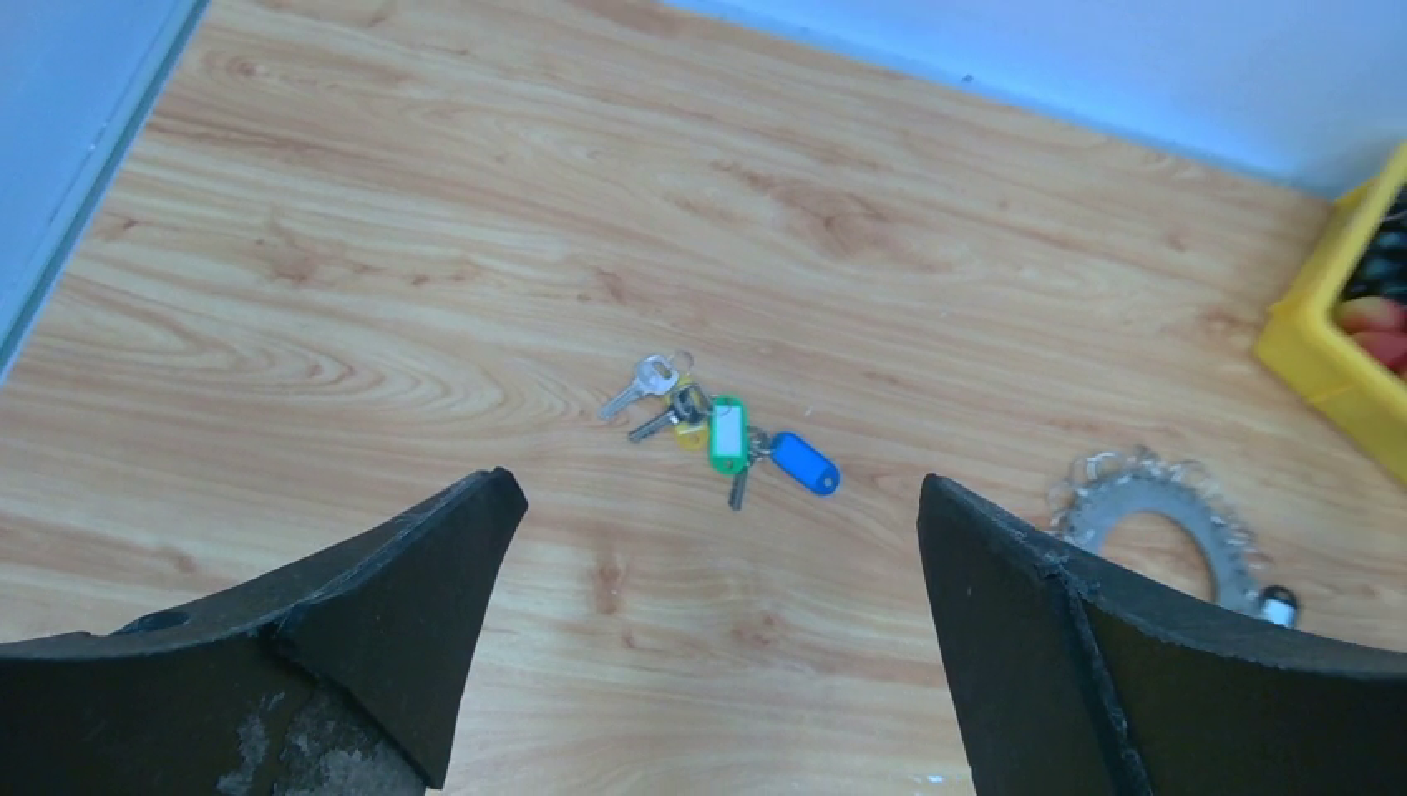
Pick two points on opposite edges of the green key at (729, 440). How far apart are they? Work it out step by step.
Actual span ≈ 4.7 cm
Edges: (729, 397), (729, 475)
Span in pixels = 475 − 397 = 78 px
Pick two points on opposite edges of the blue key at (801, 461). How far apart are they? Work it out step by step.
Actual span ≈ 4.9 cm
Edges: (771, 439), (837, 487)
Span in pixels = √((837 − 771)² + (487 − 439)²) = 82 px
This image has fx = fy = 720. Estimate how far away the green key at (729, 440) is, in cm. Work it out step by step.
Depth = focal length × actual span ÷ span in pixels = 720 × 4.7 ÷ 78 = 43.4 cm
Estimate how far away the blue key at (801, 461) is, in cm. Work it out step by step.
Depth = focal length × actual span ÷ span in pixels = 720 × 4.9 ÷ 82 = 43.0 cm
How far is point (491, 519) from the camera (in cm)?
13.8
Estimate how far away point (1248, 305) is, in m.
0.551
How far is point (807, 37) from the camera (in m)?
0.550
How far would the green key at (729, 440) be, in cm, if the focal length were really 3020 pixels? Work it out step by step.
Depth = focal length × actual span ÷ span in pixels = 3020 × 4.7 ÷ 78 = 182.0 cm
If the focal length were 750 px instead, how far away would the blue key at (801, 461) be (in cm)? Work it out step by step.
Depth = focal length × actual span ÷ span in pixels = 750 × 4.9 ÷ 82 = 44.8 cm
